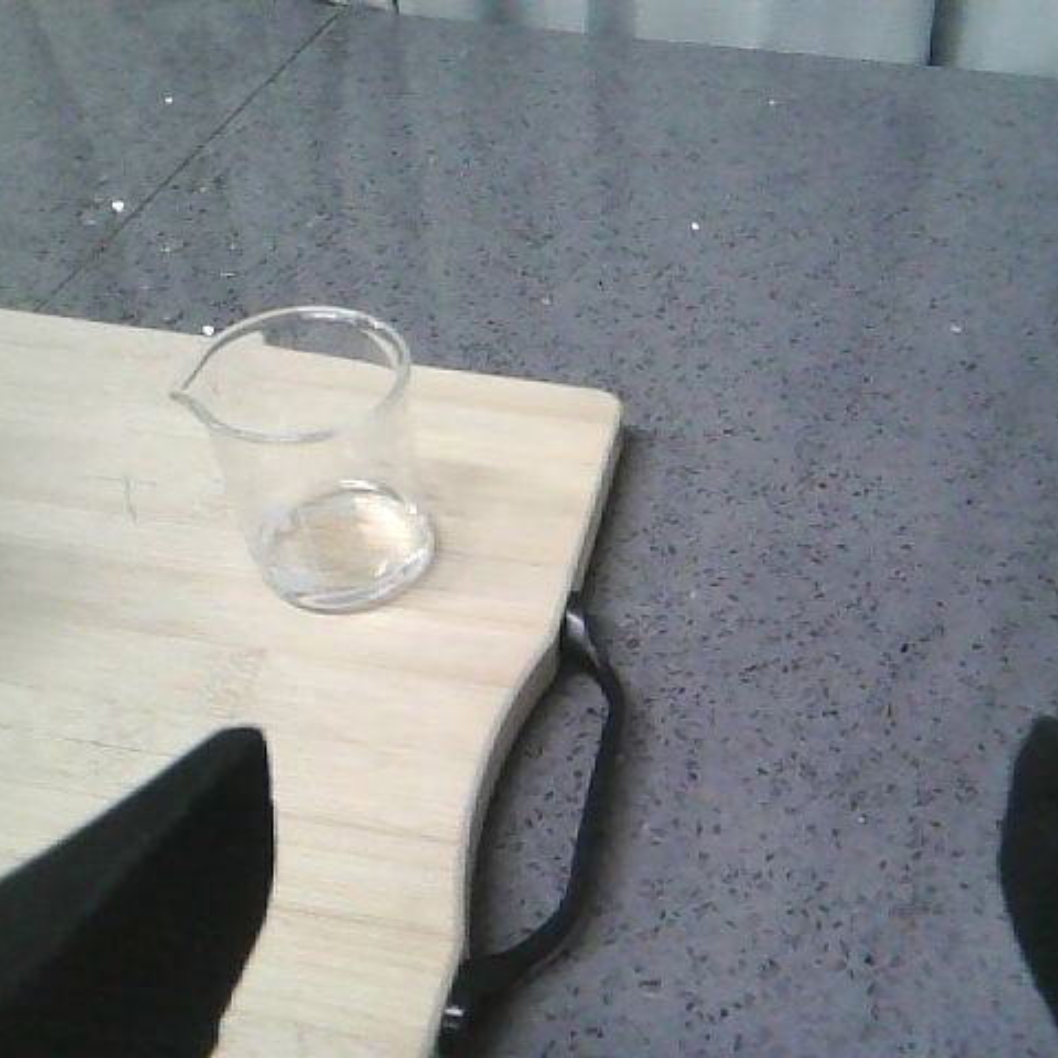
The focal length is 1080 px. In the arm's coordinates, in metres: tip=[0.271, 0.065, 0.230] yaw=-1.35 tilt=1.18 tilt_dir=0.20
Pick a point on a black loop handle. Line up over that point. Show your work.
Black loop handle: pixel (571, 816)
Going straight down, the gripper lands: below the image
Offset right in the image ≈ -0.014 m
Offset up in the image ≈ 0.070 m
Image right, in the arm's axes = (cos(yaw), sin(yaw)) = (cos(-1.35), sin(-1.35)) = (0.219, -0.976)
Image up, in the arm's axes = (-sin(yaw), cos(yaw)) = (0.976, 0.219)
Move = offset right × image right + offset up × image up = -0.014 × (0.219, -0.976) + 0.070 × (0.976, 0.219) = (0.065, 0.029) m
Goal = tip + move = (0.271, 0.065) + (0.065, 0.029) = (0.336, 0.094) m
Distance to move = √(0.065² + 0.029²) = 0.071 m
Lined up already (within 0.02 m)? 0.071 ≥ 0.02, so no
